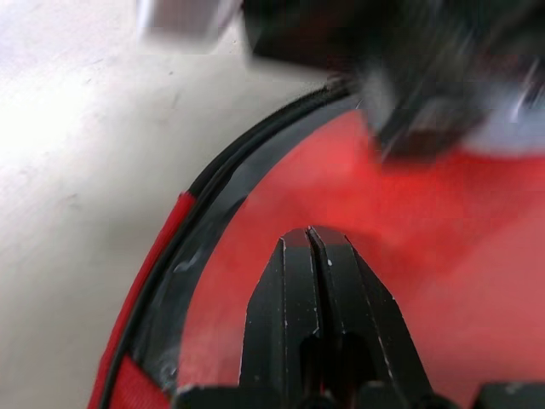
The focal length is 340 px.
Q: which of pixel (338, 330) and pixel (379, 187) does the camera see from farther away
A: Pixel (379, 187).
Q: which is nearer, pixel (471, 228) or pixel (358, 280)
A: Pixel (358, 280).
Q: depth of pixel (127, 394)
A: Approx. 3.6 inches.
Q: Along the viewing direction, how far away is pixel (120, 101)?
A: Approx. 5.9 inches.
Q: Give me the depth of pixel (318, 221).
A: Approx. 4.3 inches.
